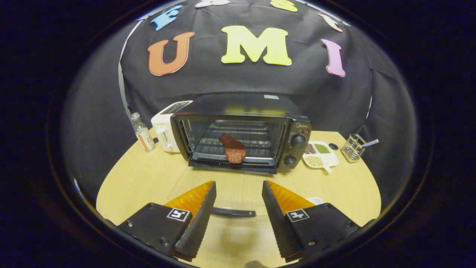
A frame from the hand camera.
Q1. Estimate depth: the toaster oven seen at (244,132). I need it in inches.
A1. 17.6 in

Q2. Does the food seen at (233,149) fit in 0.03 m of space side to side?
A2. no

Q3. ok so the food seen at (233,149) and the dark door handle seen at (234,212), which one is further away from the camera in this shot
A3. the food

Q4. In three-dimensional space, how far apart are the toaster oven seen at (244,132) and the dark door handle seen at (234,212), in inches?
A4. 12.6 in

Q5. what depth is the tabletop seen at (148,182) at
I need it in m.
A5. 0.262 m

